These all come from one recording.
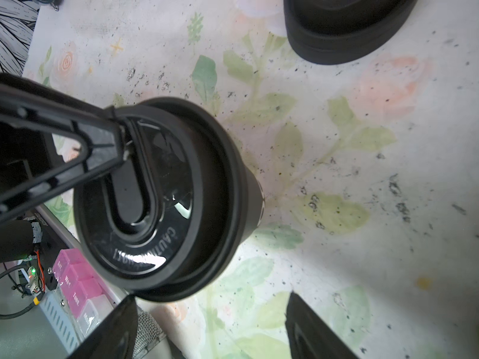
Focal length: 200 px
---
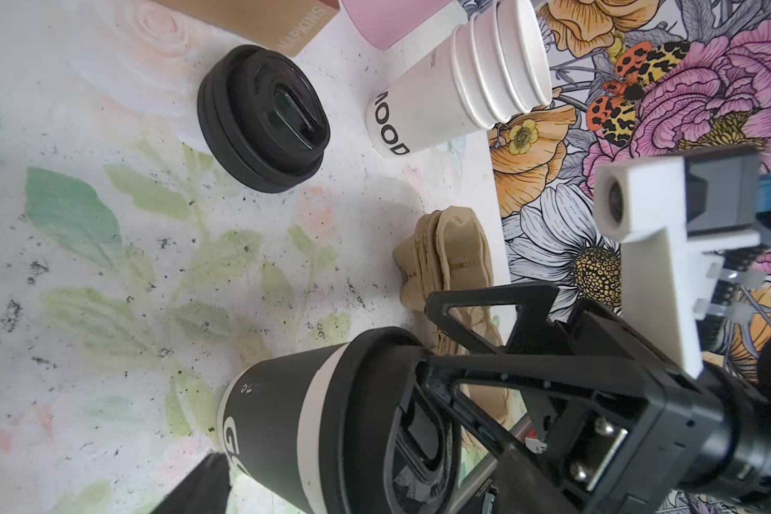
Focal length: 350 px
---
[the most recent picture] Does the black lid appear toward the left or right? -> left
